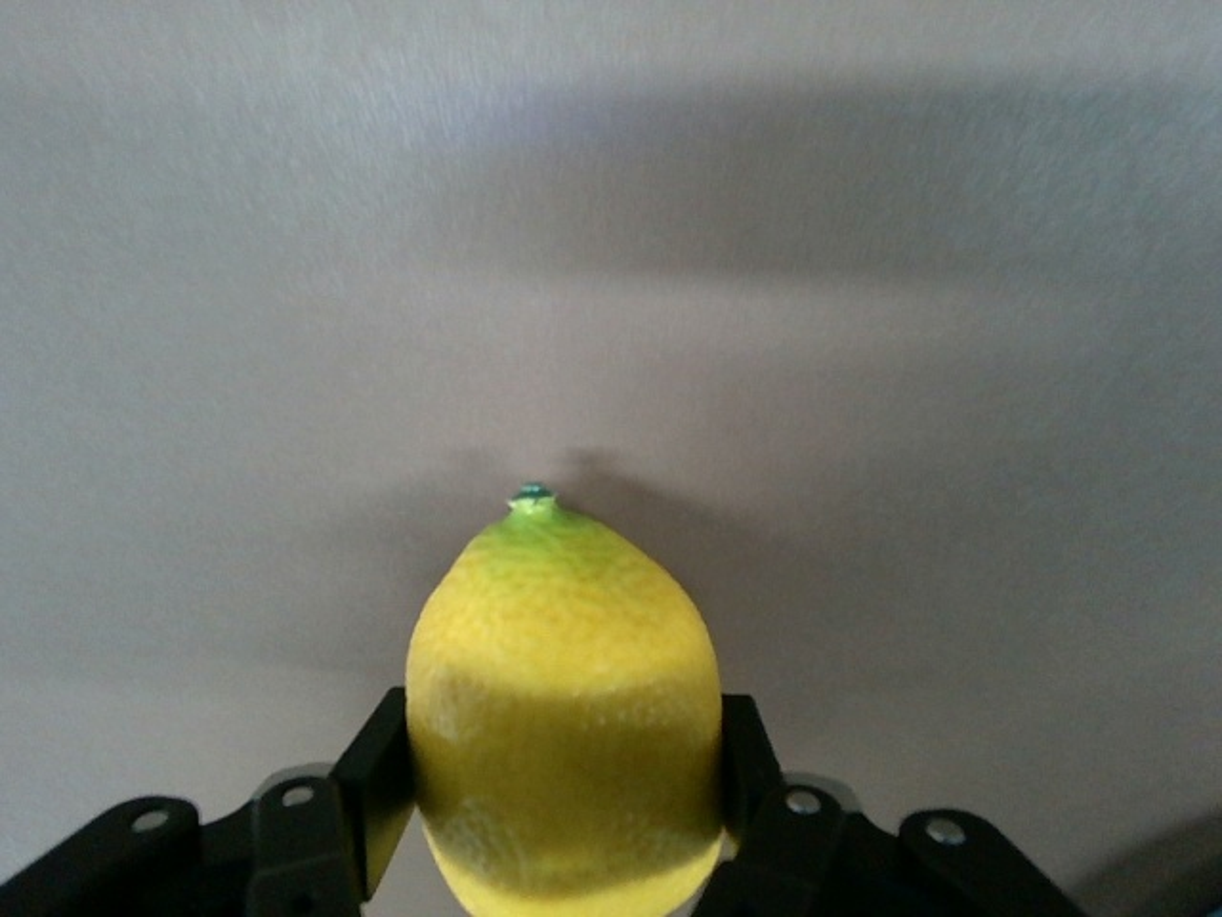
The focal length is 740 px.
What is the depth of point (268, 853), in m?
0.098
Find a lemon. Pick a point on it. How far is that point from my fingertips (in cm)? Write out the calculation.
Where the fingertips would meet: pixel (570, 746), depth ≈ 16.4 cm
Lemon: pixel (566, 688), depth ≈ 12.3 cm
Ahead = object depth - fingertip depth = 12.3 - 16.4 = -4.1 cm
Right of the fingertips ≈ 0.2 cm
Down from the fingertips ≈ -2.5 cm
Straight-line distance = sqrt(ahead^2 + right^2 + down^2) = sqrt((-4.1)^2 + 0.2^2 + (-2.5)^2) = 4.8 cm
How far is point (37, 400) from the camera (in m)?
0.163
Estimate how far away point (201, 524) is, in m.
0.173
